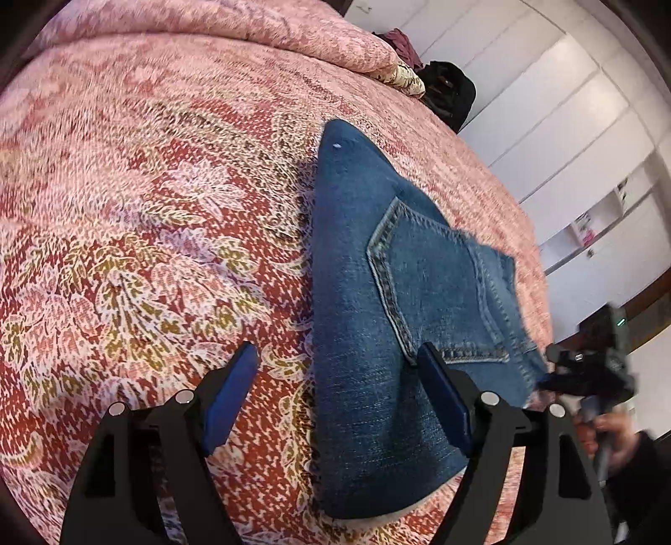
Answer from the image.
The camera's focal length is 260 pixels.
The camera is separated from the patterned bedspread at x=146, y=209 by 10.7cm.
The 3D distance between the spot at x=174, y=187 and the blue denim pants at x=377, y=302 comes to 13.2cm.
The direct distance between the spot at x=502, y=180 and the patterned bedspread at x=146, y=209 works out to 244.8cm.
